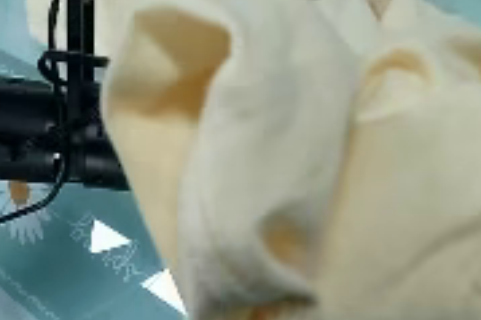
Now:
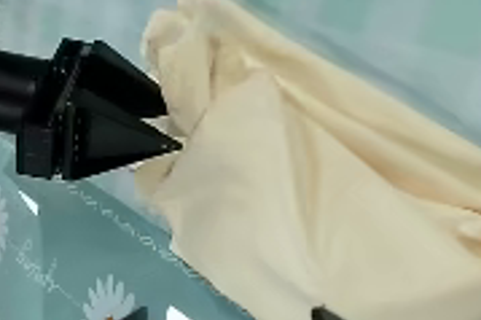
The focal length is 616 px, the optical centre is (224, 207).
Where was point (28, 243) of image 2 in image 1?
out of view
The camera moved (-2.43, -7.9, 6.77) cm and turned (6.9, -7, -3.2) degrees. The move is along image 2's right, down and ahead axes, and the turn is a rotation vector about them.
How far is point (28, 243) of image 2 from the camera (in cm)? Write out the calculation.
In image 1: out of view, so can't triangulate
Depth ~ 74.7 cm
